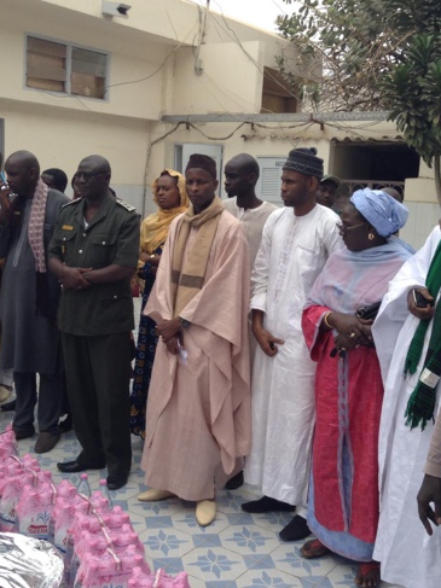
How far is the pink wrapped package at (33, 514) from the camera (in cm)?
288.3
